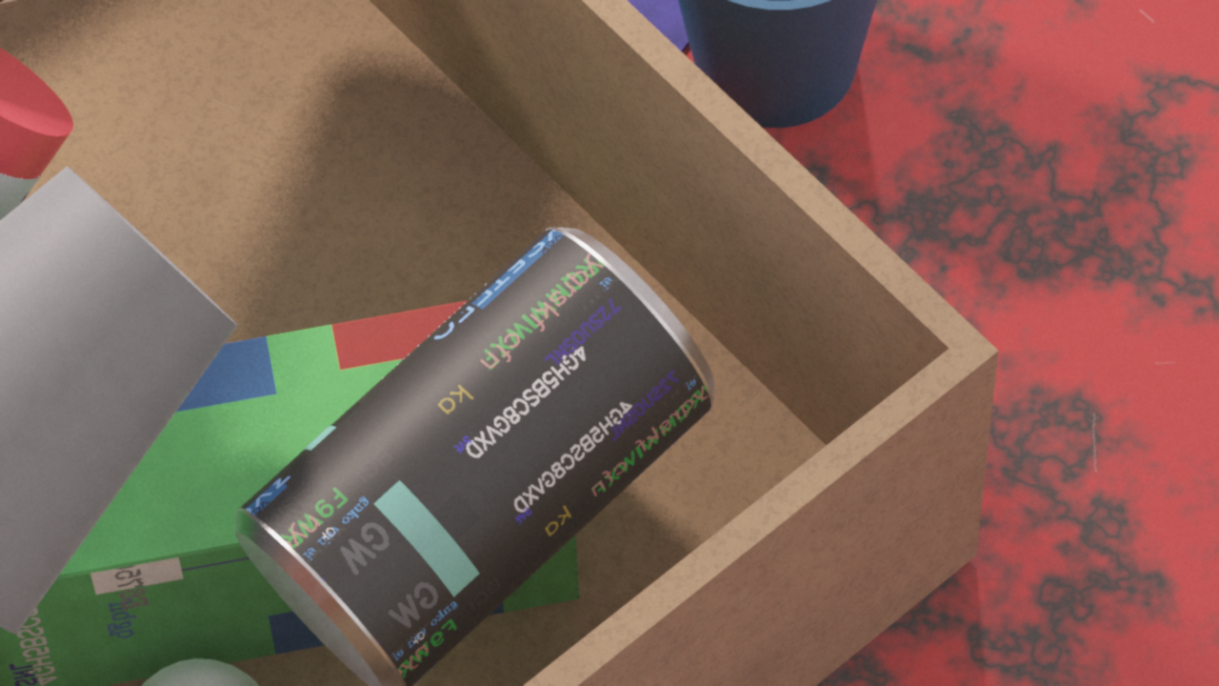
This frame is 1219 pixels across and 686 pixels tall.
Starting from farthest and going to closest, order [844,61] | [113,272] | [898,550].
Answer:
[844,61] → [898,550] → [113,272]

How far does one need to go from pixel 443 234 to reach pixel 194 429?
0.465 ft

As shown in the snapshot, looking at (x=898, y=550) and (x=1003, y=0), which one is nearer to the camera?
(x=898, y=550)

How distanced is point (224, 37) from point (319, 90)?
0.036m

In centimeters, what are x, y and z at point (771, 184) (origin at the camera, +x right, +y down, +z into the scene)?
(4.4, -4.3, 125.3)

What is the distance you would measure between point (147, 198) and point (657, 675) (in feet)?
0.882

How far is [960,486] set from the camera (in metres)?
1.276

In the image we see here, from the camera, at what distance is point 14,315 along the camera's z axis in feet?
3.864

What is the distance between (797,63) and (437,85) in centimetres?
11.8

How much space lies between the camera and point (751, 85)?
137.7cm

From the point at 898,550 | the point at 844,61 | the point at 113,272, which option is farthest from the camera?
the point at 844,61

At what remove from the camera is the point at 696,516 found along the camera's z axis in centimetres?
133.2

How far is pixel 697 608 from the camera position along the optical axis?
1198 millimetres

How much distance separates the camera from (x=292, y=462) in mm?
1216

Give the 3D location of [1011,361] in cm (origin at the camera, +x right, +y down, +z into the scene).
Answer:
(12.0, 0.6, 136.1)

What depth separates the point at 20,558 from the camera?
1.184 m

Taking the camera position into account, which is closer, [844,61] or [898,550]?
[898,550]

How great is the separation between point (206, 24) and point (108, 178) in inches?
2.45

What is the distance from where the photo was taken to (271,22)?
1.420m

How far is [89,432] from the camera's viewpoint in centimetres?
118.3

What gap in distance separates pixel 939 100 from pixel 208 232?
22.8cm

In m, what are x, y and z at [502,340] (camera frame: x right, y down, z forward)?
(-0.028, -0.001, 1.207)
